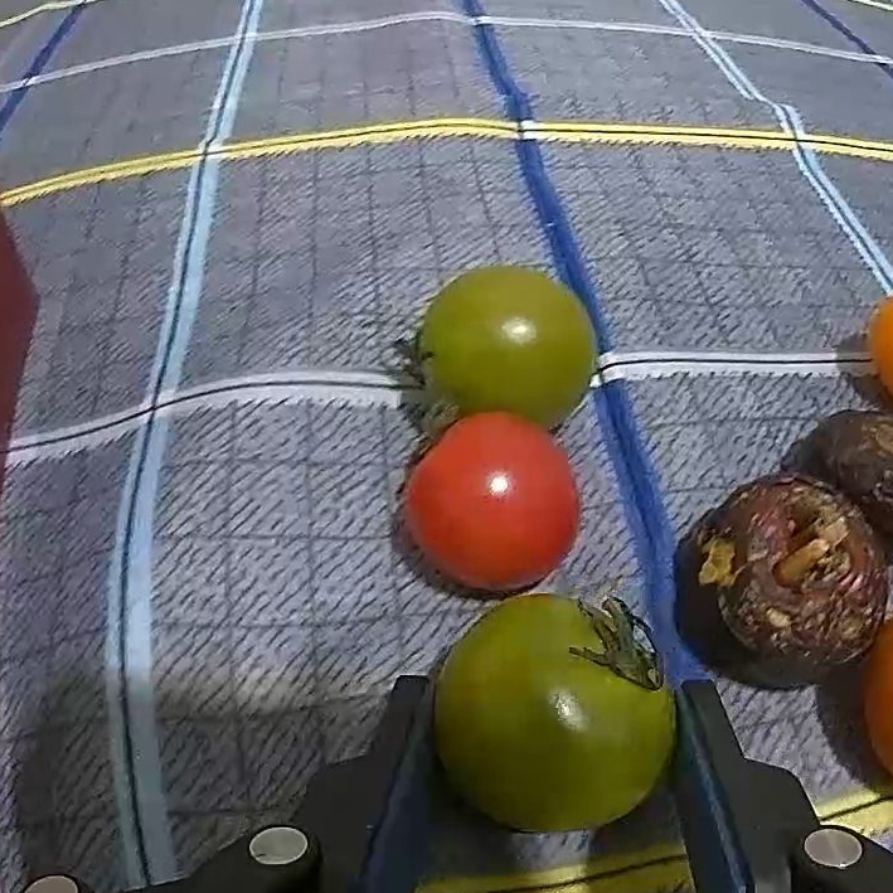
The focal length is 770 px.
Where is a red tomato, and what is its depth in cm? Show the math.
Pixel: (488, 505)
Opposite edges: (435, 564), (556, 443)
Size in the image = √((556 - 435)² + (564 - 443)²) = 171 px
Real size ≈ 3.0 cm
Depth = focal length · real size / size in the image = 770 · 3.0 / 171 = 13.5 cm
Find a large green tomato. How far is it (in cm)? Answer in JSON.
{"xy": [551, 738], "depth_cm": 10.0}
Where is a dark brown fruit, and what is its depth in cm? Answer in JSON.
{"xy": [879, 460], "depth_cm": 14.8}
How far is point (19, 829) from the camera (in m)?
0.107
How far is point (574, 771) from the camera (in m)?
0.101
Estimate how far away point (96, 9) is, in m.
0.294
